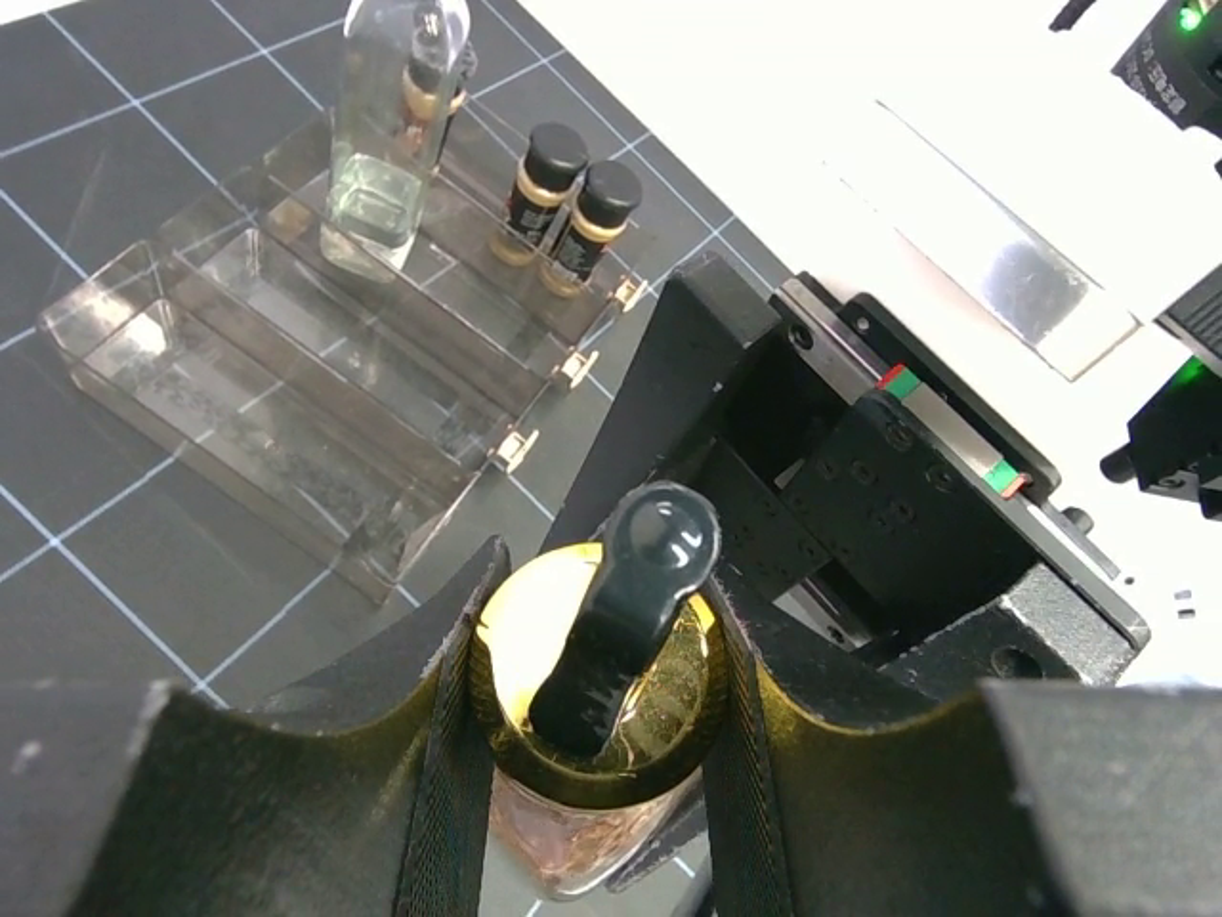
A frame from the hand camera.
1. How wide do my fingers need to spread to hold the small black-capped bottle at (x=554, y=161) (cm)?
3.5
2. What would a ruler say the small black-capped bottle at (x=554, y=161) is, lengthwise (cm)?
10.7
